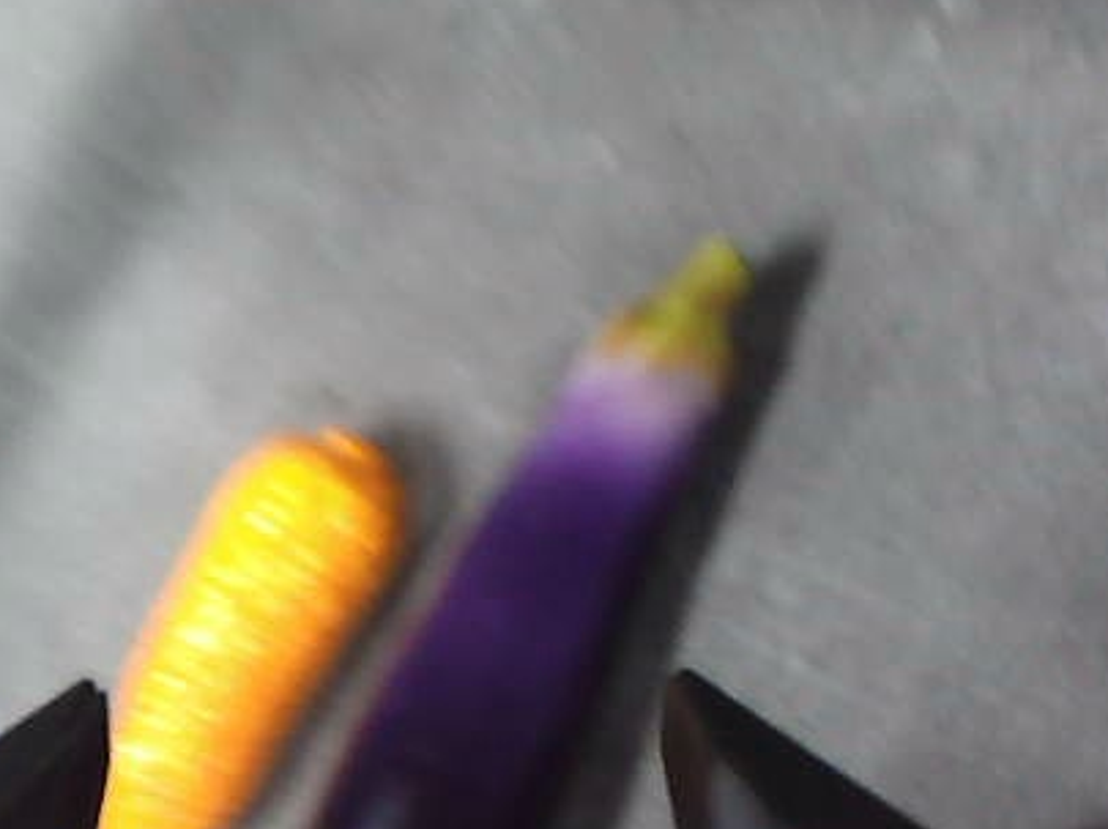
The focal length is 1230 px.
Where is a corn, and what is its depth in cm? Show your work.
Position in the image: (239, 644)
Endpoints: (152, 616), (311, 702)
Size in the image = √((311 - 152)² + (702 - 616)²) = 181 px
True size ≈ 4.8 cm
Distance from the camera = focal length · true size / size in the image = 1230 · 4.8 / 181 = 32.6 cm
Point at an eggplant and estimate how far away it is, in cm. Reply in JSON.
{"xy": [512, 674], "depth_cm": 25.7}
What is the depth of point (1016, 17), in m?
0.27
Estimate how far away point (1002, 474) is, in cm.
25.1
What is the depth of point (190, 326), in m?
0.41
